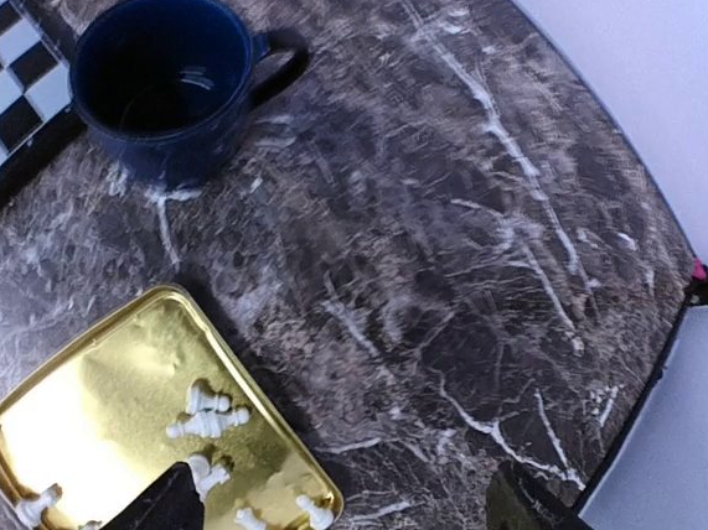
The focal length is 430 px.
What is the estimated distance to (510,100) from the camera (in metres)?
0.327

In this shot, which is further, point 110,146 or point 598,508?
point 598,508

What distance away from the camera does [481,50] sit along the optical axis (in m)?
0.327

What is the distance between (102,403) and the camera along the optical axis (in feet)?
0.675

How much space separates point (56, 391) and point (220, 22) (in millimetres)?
224

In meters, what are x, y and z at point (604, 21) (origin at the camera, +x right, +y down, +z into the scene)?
(0.248, -0.241, 0.323)

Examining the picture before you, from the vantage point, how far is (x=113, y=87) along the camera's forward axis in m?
0.198

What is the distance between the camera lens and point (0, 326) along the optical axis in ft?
0.636

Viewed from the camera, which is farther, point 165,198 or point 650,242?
point 650,242

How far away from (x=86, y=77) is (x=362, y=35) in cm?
20.7

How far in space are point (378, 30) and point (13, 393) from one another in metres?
0.357

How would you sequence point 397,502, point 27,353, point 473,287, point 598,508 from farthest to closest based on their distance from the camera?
1. point 598,508
2. point 473,287
3. point 397,502
4. point 27,353

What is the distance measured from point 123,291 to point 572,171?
14.18 inches

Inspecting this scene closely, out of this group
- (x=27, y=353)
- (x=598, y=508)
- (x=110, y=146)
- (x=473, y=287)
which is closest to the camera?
(x=110, y=146)

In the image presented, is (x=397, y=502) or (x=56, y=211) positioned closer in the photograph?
(x=56, y=211)

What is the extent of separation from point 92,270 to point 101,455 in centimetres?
10.9

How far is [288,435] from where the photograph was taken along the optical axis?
0.233 metres

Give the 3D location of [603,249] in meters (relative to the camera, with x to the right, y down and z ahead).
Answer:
(0.222, -0.015, 0.335)

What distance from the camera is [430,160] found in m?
0.293

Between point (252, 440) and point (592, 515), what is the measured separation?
1.130 feet

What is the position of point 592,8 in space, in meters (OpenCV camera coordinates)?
(0.236, -0.254, 0.322)

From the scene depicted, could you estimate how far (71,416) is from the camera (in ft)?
0.650

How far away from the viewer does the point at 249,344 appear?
0.239m
